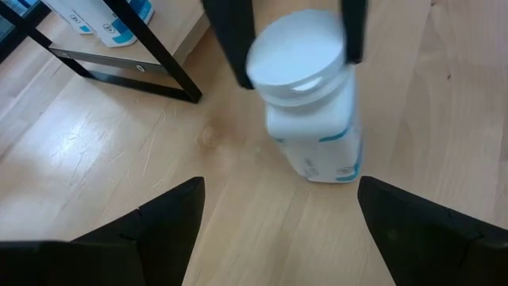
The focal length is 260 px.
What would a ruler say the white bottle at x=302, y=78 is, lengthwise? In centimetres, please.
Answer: Best guess, 8.9 cm.
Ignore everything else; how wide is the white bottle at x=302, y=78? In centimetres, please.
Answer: I'd put it at 3.8 cm.
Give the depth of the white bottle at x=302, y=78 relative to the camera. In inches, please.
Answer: I'd estimate 3.5 in.
